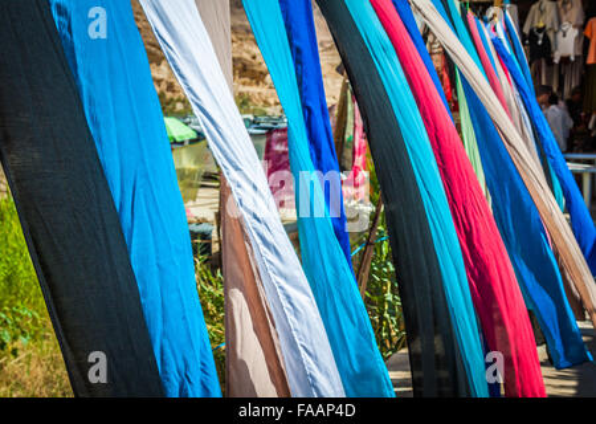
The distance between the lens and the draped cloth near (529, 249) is 189.1 inches.
